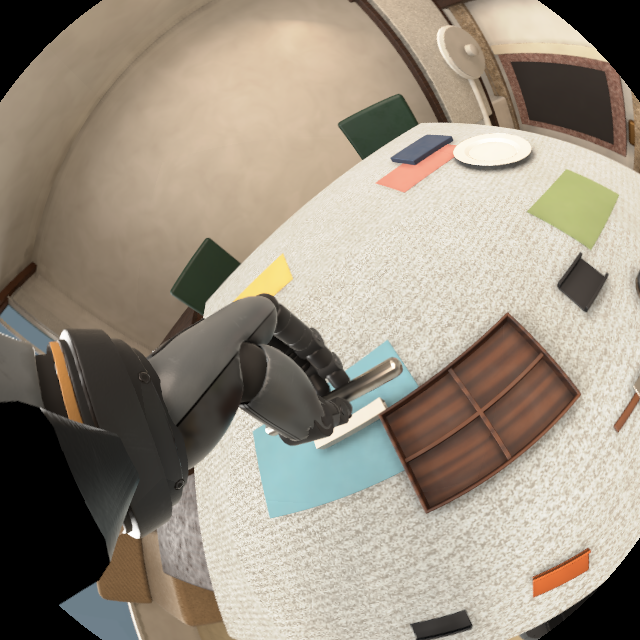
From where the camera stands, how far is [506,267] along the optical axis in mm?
299

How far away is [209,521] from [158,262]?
8.836ft

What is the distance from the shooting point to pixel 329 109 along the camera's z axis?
170.4 centimetres

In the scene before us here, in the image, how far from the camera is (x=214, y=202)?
2.040 metres

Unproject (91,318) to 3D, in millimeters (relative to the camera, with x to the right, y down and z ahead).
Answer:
(-3202, -21, 2150)

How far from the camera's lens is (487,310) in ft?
0.967

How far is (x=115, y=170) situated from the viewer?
1.377 meters

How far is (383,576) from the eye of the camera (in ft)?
0.559

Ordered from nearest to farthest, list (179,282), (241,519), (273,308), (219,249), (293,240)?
(273,308) → (241,519) → (293,240) → (179,282) → (219,249)

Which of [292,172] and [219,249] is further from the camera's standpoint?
[292,172]

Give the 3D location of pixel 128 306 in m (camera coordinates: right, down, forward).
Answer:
(-2.542, -0.179, 2.364)

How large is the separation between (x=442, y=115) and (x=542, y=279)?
5.443 feet

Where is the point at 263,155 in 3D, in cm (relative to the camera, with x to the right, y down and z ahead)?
(-56.5, -164.5, 188.4)

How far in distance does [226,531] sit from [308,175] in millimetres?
2707

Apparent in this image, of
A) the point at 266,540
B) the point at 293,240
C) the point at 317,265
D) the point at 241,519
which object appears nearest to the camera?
the point at 266,540

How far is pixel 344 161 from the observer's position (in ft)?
6.997

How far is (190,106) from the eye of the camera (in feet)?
4.264

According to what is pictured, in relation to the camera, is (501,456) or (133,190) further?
(133,190)

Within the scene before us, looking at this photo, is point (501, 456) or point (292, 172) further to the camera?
point (292, 172)

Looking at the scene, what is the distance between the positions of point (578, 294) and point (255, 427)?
0.658m

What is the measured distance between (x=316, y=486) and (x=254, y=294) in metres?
0.642

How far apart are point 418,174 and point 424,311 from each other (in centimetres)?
50.1

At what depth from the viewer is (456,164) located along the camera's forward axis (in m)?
0.501
